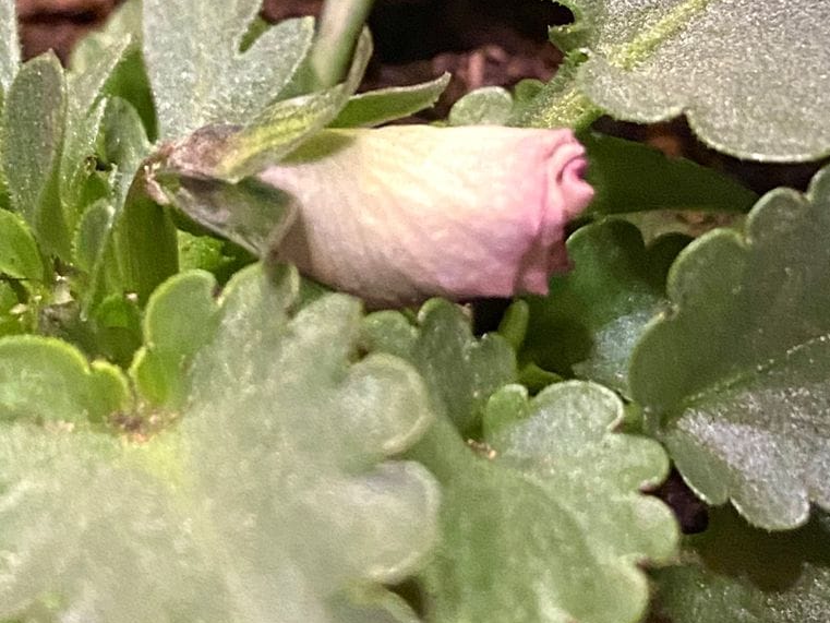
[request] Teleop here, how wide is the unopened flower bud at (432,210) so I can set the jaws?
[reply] 0.8cm.
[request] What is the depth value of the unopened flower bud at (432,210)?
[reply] 10.5cm.
